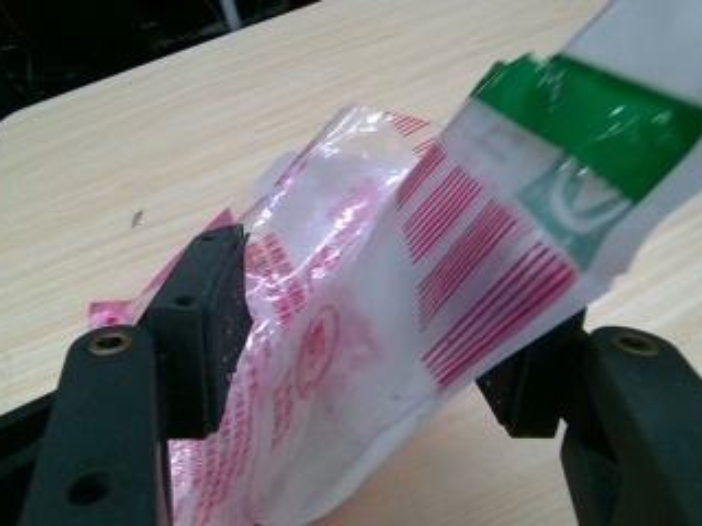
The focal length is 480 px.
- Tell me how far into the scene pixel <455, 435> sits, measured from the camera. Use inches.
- 7.1 inches
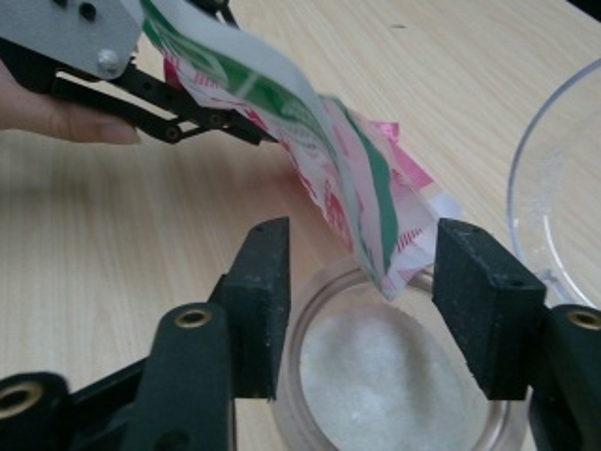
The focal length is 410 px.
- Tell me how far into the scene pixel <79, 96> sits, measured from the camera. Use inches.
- 7.0 inches
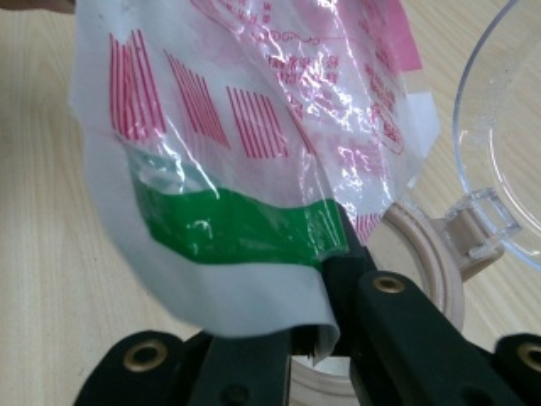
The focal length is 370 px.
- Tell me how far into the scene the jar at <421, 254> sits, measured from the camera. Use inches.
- 5.0 inches
